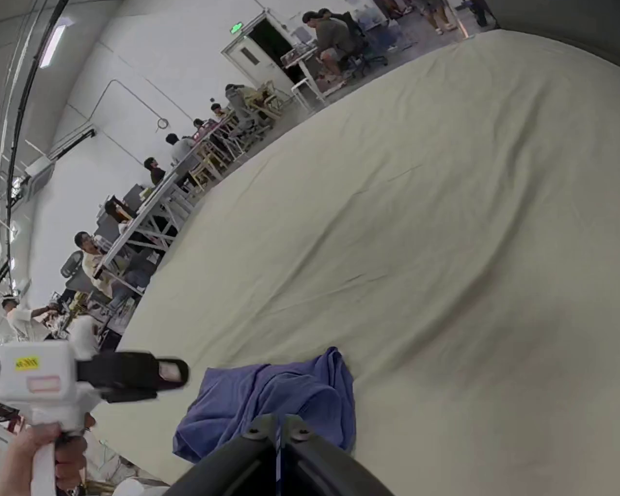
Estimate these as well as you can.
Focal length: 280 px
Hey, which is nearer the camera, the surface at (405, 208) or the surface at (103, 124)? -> the surface at (405, 208)
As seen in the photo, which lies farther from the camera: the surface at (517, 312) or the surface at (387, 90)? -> the surface at (387, 90)
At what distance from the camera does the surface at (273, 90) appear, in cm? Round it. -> 547 cm
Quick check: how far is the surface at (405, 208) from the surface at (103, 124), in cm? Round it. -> 991 cm
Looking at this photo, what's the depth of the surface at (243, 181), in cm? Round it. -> 120 cm
